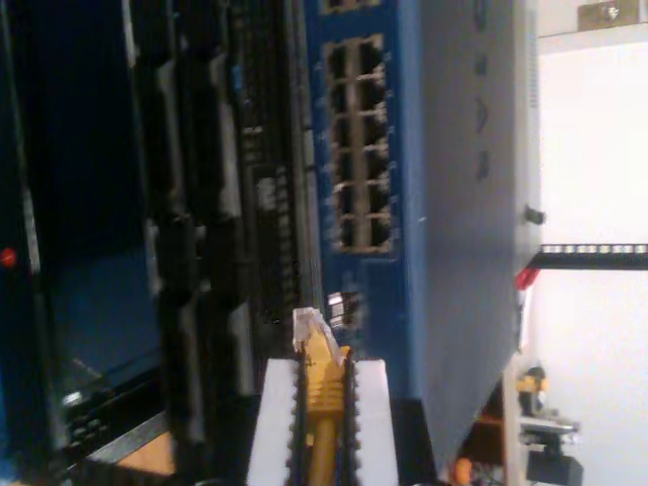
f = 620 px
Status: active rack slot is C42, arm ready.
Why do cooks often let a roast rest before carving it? Resting helps the meat hold on to its juices when it is cut.
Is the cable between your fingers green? No, it's yellow-orange.
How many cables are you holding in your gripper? You are holding one cable in your gripper.
Work out how far the blue network switch at (446, 203) is from the point at (181, 53). 5.4 in.
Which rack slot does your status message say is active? The active rack slot is C42.
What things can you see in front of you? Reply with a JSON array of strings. ["blue panel with network ports", "cable with a clear plug", "gripper fingers", "dark rack equipment", "white wall"]
Depth comparison between the blue network switch at (446, 203) and the point at (620, 100): which is farther? The point at (620, 100).
